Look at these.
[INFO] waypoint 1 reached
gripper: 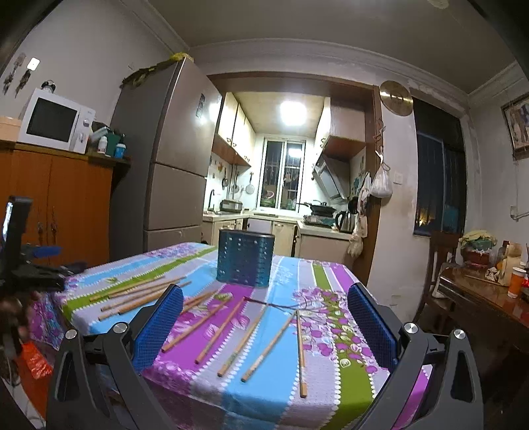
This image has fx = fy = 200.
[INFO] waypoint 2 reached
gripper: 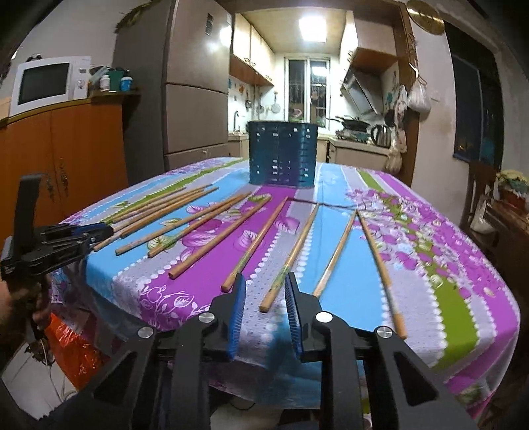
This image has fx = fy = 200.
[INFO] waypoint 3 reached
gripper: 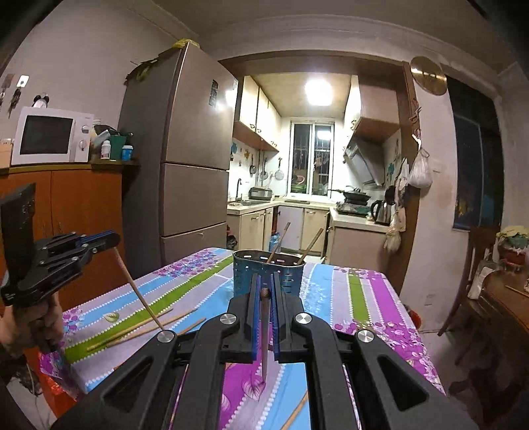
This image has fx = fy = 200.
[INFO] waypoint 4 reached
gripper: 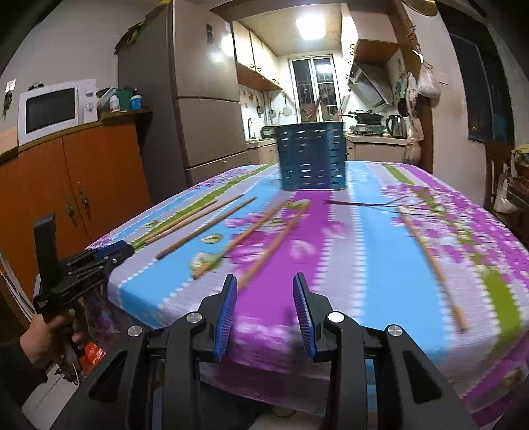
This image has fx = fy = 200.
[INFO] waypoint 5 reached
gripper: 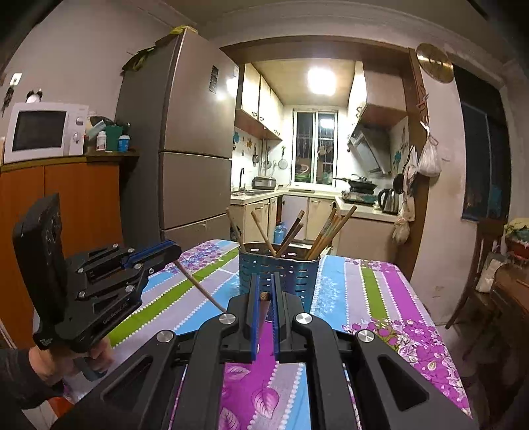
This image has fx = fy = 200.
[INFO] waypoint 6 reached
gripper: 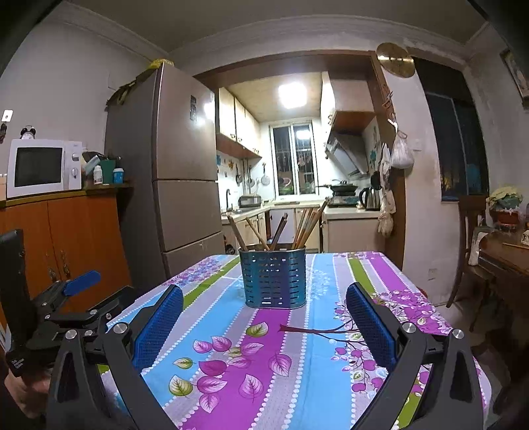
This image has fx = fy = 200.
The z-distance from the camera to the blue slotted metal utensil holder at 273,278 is 17 in.
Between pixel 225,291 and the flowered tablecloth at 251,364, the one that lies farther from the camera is pixel 225,291.
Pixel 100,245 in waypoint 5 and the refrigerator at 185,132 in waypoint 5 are 26 in apart.
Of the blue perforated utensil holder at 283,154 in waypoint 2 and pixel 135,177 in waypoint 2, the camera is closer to the blue perforated utensil holder at 283,154 in waypoint 2.
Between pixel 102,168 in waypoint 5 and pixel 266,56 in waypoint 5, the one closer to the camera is pixel 102,168 in waypoint 5.
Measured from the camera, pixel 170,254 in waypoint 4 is 10 in away.
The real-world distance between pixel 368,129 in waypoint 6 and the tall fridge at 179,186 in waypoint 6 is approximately 73 in.
